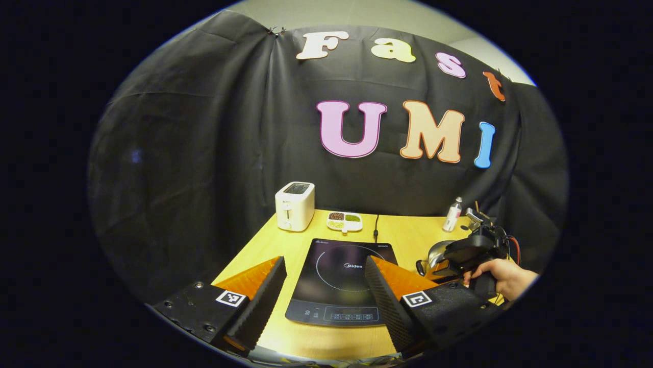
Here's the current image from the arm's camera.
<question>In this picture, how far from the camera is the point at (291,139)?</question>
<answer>73.5 centimetres</answer>
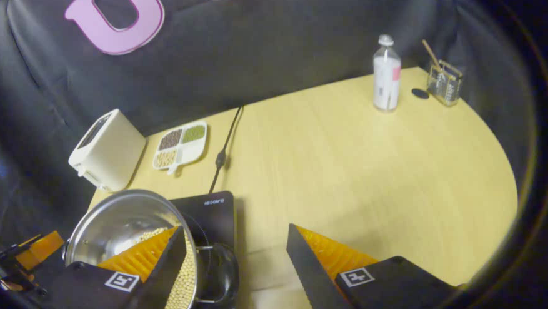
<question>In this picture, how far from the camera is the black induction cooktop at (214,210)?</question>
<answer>28.8 centimetres</answer>
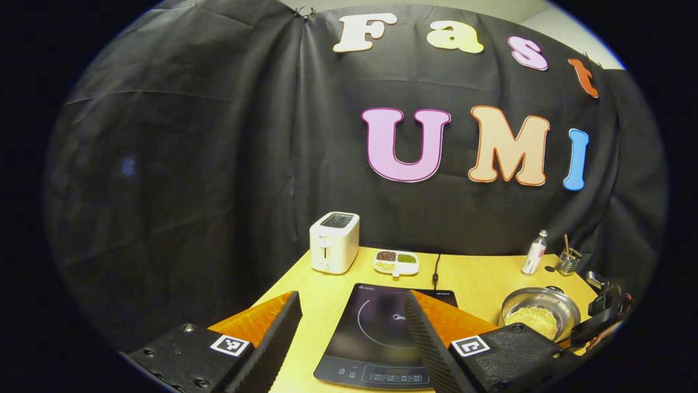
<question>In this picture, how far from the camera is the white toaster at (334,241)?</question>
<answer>59.3 centimetres</answer>
